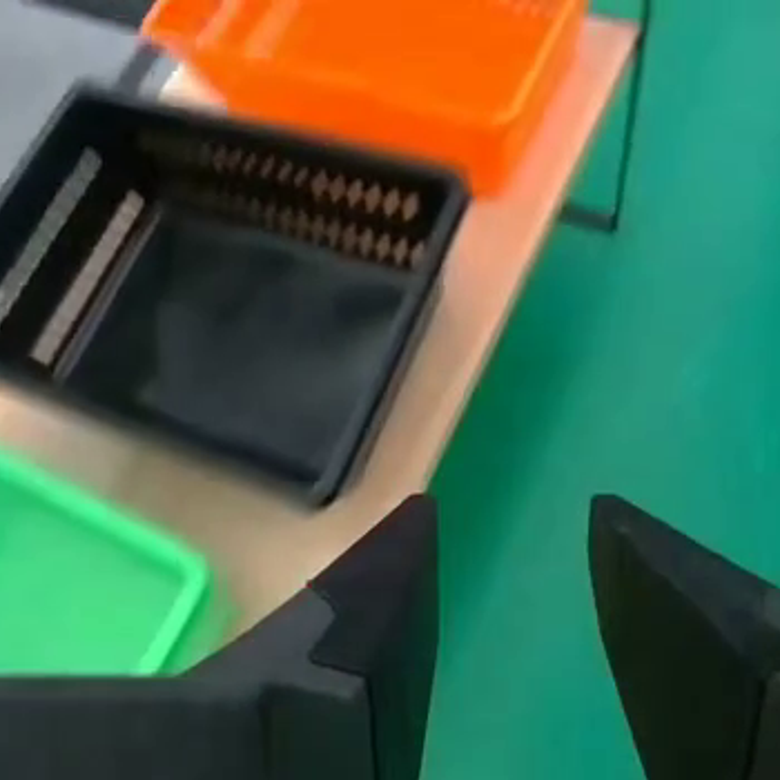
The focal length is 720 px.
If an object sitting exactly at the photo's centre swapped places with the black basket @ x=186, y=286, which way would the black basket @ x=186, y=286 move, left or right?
right
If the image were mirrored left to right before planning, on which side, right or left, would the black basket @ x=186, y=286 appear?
right
